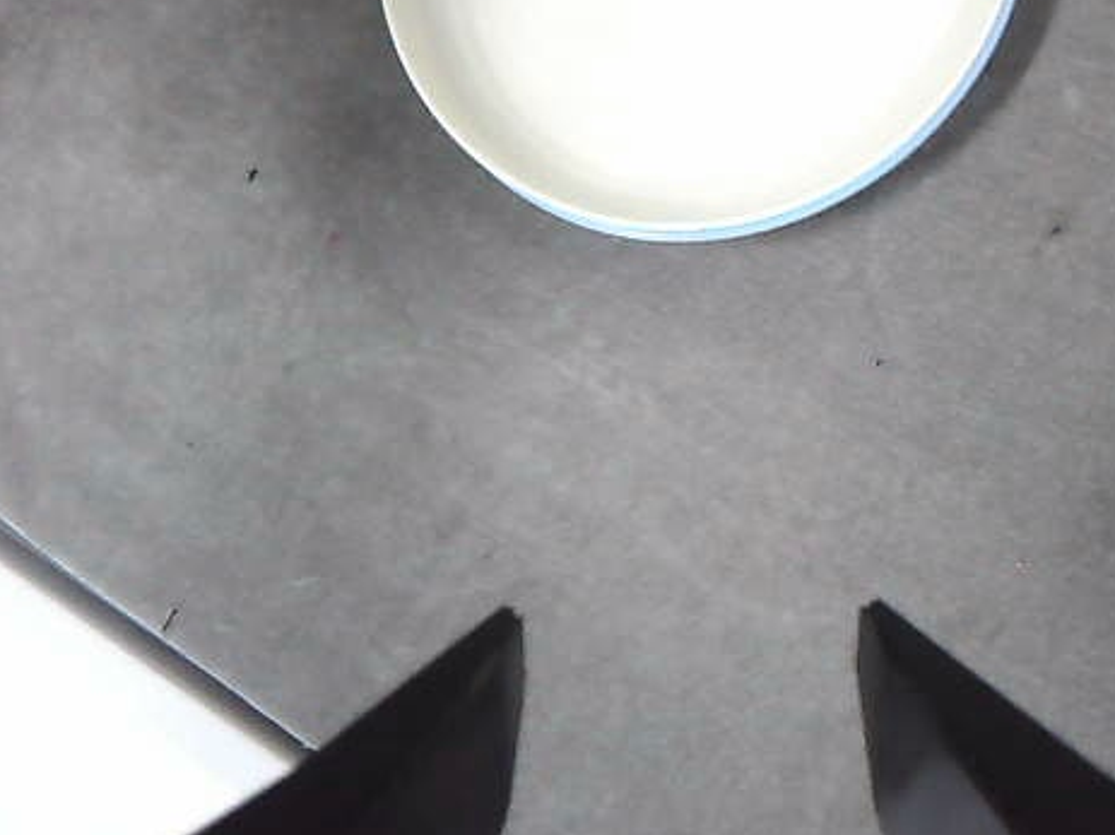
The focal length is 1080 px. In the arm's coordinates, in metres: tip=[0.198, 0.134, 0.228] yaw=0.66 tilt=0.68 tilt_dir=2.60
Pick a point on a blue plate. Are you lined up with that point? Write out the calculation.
Blue plate: pixel (993, 37)
Going straight down, the gripper lands at: (877, 663)
Offset right in the picture ≈ 0.041 m
Offset up in the picture ≈ 0.176 m
Picture right, in the arm's axes = (cos(yaw), sin(yaw)) = (cos(0.66), sin(0.66)) = (0.790, 0.613)
Picture up, in the arm's axes = (-sin(yaw), cos(yaw)) = (-0.613, 0.790)
Move = offset right × picture right + offset up × picture up = 0.041 × (0.790, 0.613) + 0.176 × (-0.613, 0.790) = (-0.075, 0.164) m
Goal = tip + move = (0.198, 0.134) + (-0.075, 0.164) = (0.123, 0.298) m
Length of the move = √((-0.075)² + 0.164²) = 0.180 m
Lined up (within 0.02 m)? 0.180 ≥ 0.02, so no
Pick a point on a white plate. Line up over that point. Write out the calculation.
White plate: pixel (704, 3)
Going straight down, the gripper lands at: (877, 663)
Offset right in the picture ≈ -0.049 m
Offset up in the picture ≈ 0.211 m
Picture right, in the arm's axes = (cos(yaw), sin(yaw)) = (cos(0.66), sin(0.66)) = (0.790, 0.613)
Picture up, in the arm's axes = (-sin(yaw), cos(yaw)) = (-0.613, 0.790)
Move = offset right × picture right + offset up × picture up = -0.049 × (0.790, 0.613) + 0.211 × (-0.613, 0.790) = (-0.168, 0.137) m
Goal = tip + move = (0.198, 0.134) + (-0.168, 0.137) = (0.030, 0.271) m
Length of the move = √((-0.168)² + 0.137²) = 0.217 m
Already lined up (within 0.02 m)? 0.217 ≥ 0.02, so no
